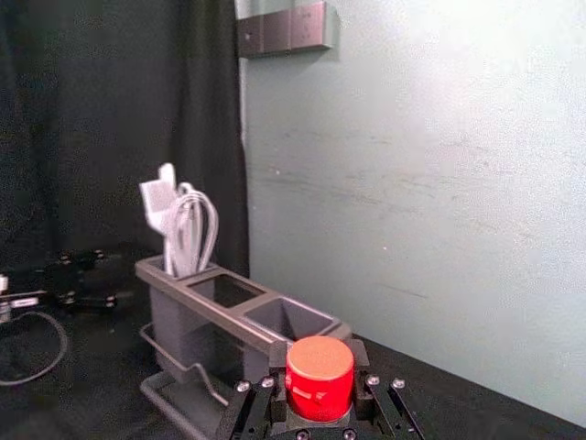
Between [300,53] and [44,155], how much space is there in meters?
0.597

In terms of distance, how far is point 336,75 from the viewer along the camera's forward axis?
0.789 meters

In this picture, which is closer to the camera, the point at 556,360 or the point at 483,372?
the point at 556,360

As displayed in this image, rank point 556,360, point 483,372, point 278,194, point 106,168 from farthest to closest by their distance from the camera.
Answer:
point 278,194 → point 106,168 → point 483,372 → point 556,360

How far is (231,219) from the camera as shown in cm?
104.9

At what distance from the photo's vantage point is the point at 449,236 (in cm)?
71.9

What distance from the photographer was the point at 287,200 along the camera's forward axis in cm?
96.1

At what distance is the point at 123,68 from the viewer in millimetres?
783

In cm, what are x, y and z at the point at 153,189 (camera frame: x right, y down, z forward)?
(-13.9, -3.1, 35.9)

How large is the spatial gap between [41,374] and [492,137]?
0.766m

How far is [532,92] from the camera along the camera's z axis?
0.583 m

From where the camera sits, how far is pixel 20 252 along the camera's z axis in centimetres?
73.7

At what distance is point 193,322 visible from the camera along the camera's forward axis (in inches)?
14.23

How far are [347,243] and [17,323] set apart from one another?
650 mm

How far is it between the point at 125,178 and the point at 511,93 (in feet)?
2.657

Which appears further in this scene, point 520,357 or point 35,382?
point 520,357

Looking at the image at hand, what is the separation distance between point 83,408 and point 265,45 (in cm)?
78.8

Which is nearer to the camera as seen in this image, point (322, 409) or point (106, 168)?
point (322, 409)

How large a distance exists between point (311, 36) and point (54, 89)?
0.542 m

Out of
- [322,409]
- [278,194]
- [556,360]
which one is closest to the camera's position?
[322,409]

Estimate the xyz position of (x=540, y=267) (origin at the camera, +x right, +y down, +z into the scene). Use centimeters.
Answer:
(43.9, 8.2, 63.1)

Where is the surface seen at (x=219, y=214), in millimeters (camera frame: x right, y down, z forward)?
(-212, -20, 1048)

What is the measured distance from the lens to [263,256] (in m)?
1.072
